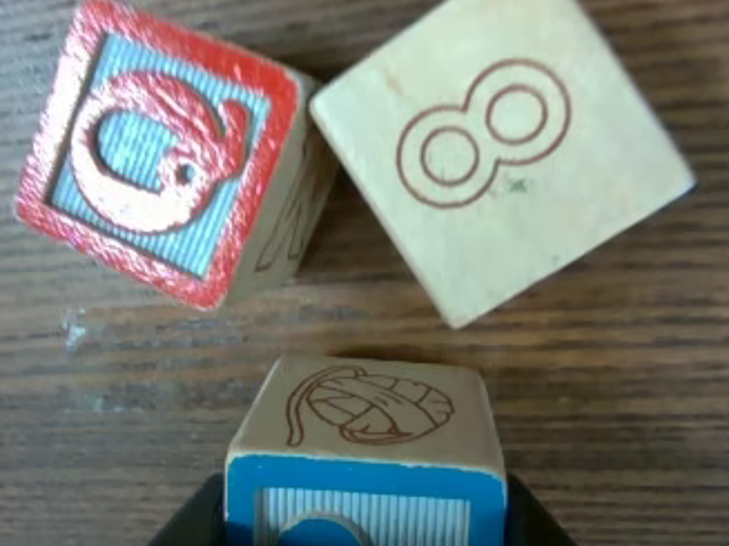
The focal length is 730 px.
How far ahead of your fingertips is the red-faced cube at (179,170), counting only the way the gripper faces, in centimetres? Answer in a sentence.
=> Depth-wise, along the approach, the red-faced cube at (179,170) lies in front of the fingers by 0.7 centimetres.
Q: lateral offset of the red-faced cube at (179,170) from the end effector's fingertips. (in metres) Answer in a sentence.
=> For the fingers to line up with the red-faced cube at (179,170), the hand should shift 0.021 metres left.
